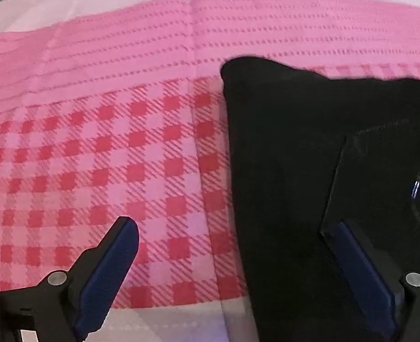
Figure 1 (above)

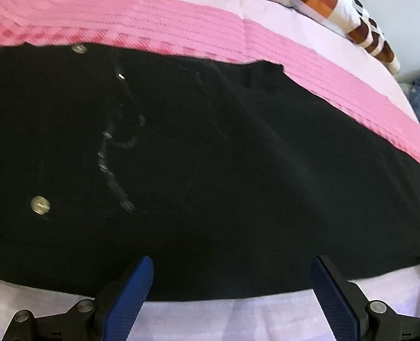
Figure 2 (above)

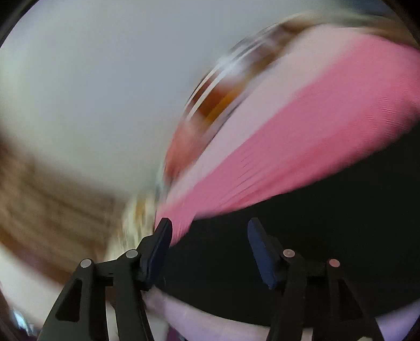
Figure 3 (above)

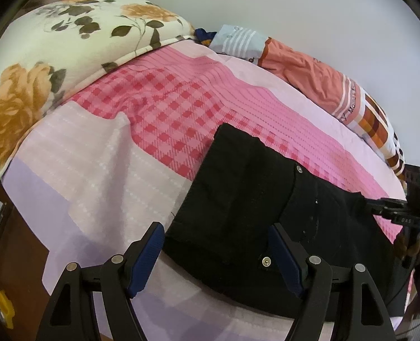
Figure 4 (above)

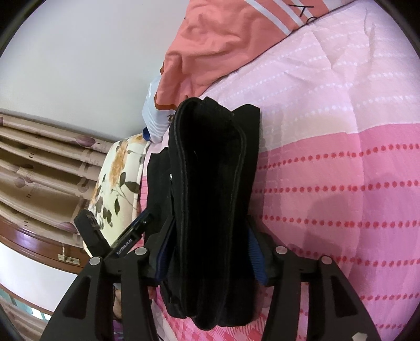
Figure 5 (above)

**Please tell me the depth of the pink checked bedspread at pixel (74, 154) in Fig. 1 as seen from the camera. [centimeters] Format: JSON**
{"estimate_cm": 18.9}

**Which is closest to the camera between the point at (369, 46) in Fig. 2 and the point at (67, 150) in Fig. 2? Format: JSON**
{"estimate": "point at (67, 150) in Fig. 2"}

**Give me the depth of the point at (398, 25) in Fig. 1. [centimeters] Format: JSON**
{"estimate_cm": 25.1}

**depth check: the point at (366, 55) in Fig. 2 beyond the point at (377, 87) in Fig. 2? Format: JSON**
{"estimate": true}

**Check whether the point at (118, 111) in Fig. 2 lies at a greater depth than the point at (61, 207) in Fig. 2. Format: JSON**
{"estimate": true}

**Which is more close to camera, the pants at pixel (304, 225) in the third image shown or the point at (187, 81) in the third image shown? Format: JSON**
{"estimate": "pants at pixel (304, 225) in the third image shown"}

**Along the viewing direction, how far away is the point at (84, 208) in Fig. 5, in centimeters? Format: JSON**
{"estimate_cm": 79.0}

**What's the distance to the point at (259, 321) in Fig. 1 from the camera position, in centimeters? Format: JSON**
{"estimate_cm": 12.4}

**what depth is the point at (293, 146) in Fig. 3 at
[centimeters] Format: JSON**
{"estimate_cm": 24.8}

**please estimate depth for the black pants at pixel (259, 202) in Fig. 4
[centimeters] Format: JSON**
{"estimate_cm": 15.6}

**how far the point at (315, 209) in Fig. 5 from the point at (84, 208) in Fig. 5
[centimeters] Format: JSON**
{"estimate_cm": 112.5}

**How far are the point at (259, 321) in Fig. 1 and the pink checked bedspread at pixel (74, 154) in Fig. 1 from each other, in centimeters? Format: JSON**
{"estimate_cm": 16.3}

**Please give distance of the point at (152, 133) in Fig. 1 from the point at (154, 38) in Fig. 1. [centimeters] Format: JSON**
{"estimate_cm": 10.8}

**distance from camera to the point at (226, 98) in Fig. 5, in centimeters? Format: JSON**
{"estimate_cm": 19.4}

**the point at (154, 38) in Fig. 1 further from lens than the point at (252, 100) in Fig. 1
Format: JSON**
{"estimate": true}

